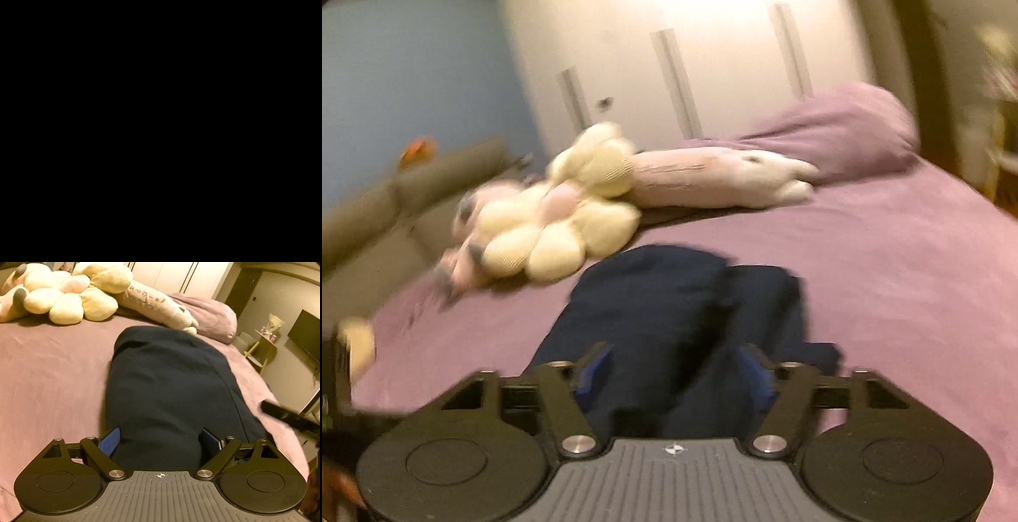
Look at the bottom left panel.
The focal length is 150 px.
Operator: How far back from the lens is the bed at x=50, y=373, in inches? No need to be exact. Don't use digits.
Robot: Ten inches
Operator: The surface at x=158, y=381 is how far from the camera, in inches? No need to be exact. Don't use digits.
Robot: Seven inches
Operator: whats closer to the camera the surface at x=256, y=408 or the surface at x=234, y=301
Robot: The surface at x=256, y=408
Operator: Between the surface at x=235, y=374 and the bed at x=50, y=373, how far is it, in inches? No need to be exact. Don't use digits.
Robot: Twenty-five inches
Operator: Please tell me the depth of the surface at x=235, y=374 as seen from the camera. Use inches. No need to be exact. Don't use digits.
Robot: Twenty-two inches
